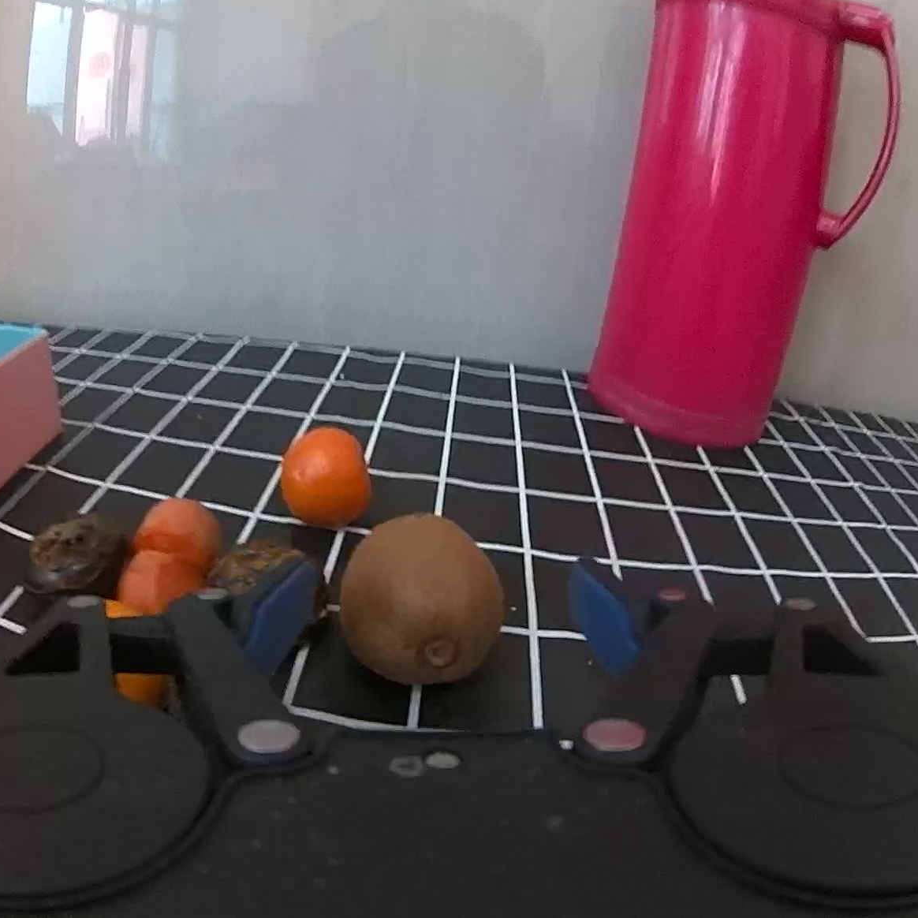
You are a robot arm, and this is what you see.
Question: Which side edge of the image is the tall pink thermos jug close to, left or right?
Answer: Right

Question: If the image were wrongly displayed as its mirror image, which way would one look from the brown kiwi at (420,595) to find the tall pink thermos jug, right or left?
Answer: Left

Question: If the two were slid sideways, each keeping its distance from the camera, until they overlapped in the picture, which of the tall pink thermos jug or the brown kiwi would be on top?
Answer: The brown kiwi

